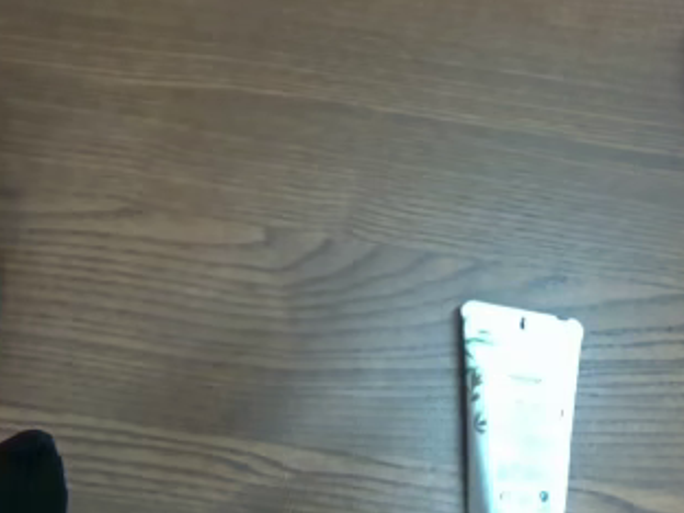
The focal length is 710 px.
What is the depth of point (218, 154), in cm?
44.5
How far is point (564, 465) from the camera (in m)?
0.394
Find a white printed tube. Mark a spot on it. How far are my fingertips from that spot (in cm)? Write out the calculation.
Where the fingertips would meet: at (419, 473), depth: about 9.5 cm
White printed tube: at (522, 343), depth: about 42.1 cm
Forward = object depth - fingertip depth = 42.1 - 9.5 = 32.6 cm
Right of the fingertips: about 5.7 cm
Down from the fingertips: about 3.8 cm
Total distance = sqrt(forward^2 + right^2 + down^2) = sqrt(32.6^2 + 5.7^2 + 3.8^2) = 33.3 cm
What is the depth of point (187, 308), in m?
0.415
